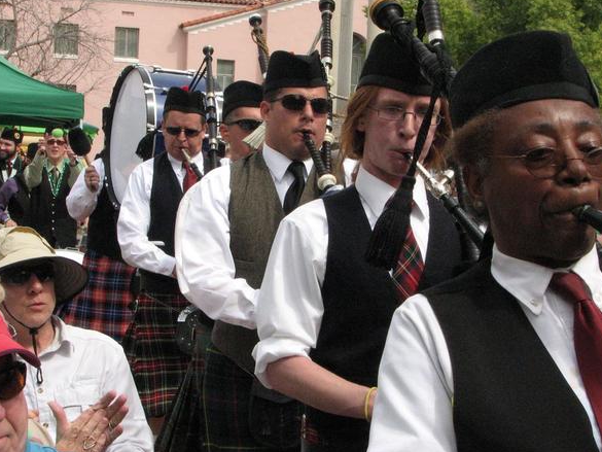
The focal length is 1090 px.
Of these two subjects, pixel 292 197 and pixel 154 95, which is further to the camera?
pixel 154 95

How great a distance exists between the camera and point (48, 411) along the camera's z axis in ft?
11.5

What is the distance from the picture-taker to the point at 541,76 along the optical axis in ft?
5.82

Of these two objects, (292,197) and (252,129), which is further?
(252,129)

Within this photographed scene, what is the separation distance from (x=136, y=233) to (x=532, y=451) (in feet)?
15.8

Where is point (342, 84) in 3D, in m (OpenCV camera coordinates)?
(0.58, -1.99, 15.44)

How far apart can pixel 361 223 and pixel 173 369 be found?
357 cm

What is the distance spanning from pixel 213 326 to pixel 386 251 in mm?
1931

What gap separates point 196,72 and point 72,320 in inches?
96.0

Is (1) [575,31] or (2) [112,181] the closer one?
(2) [112,181]

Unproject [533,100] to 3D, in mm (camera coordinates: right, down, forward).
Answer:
(374, -202, 1754)

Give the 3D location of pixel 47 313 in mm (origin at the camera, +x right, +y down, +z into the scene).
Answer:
(-855, 295, 3690)

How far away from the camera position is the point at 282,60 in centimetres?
425

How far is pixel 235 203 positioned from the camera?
4.02m

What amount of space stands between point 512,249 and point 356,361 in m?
1.03

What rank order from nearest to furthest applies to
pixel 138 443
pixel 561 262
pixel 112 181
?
pixel 561 262, pixel 138 443, pixel 112 181

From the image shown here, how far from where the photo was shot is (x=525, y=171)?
5.61 feet

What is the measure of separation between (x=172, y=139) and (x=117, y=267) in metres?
1.21

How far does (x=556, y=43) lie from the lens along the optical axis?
1807 mm

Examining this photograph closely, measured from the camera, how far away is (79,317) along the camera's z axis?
7.29 metres

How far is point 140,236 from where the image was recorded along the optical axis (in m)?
6.20

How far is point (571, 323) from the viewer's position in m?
1.74

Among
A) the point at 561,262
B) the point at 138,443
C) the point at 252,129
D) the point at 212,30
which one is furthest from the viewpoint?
the point at 212,30
